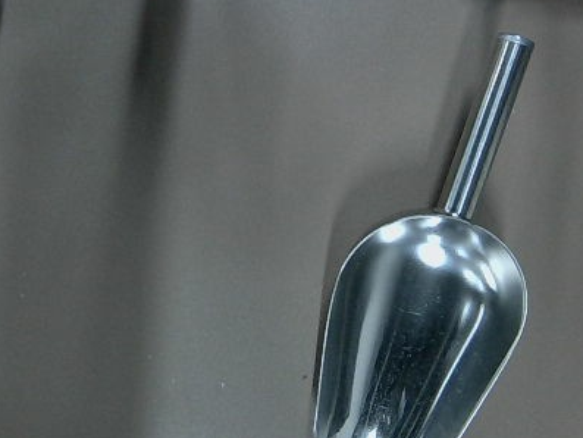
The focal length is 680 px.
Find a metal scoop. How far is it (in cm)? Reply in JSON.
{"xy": [425, 318], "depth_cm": 35.3}
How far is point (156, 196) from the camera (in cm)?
37.9
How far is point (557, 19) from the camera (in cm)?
39.0
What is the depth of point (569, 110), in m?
0.388
